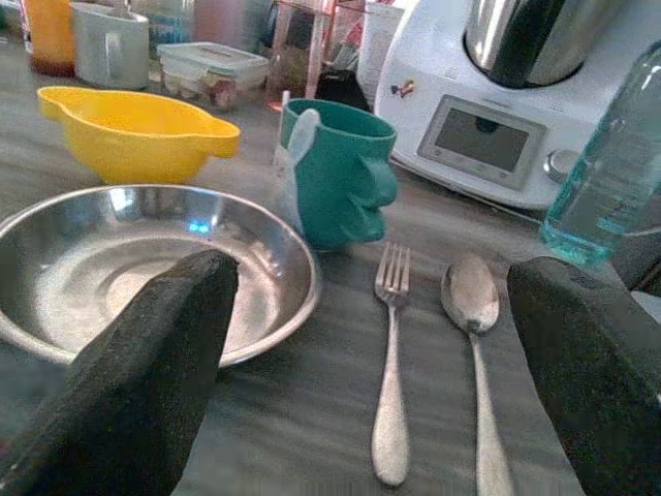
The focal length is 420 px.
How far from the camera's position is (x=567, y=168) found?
43.9 cm

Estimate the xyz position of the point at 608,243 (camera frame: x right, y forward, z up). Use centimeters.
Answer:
(26.5, 39.4, -0.1)

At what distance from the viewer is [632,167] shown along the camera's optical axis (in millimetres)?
356

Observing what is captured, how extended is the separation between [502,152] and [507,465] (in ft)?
1.172

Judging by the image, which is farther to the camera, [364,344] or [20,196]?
[20,196]

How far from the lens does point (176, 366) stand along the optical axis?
6.7 cm

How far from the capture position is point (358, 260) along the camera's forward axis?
312 millimetres

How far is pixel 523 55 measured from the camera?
0.453 meters

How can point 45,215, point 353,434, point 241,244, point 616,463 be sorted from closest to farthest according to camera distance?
1. point 616,463
2. point 353,434
3. point 45,215
4. point 241,244

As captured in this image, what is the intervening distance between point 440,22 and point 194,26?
0.353 m

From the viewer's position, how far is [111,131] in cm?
26.7

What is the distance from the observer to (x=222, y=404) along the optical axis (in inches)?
7.27

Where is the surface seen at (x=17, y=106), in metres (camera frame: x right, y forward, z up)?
(-0.312, 0.416, 0.135)

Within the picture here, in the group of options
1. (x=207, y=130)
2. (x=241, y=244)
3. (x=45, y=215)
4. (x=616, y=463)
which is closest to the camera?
(x=616, y=463)

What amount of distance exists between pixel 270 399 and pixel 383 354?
72 millimetres

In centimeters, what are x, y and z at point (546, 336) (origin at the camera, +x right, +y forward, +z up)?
(4.4, 8.3, -1.9)

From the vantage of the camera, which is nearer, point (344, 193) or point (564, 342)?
point (564, 342)

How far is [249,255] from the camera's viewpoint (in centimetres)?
26.6

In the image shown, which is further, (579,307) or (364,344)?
(364,344)

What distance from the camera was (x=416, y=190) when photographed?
1.562 feet

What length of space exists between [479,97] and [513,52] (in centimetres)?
5.6

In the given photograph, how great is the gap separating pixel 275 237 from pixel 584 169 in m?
0.301

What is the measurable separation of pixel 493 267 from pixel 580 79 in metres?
0.287
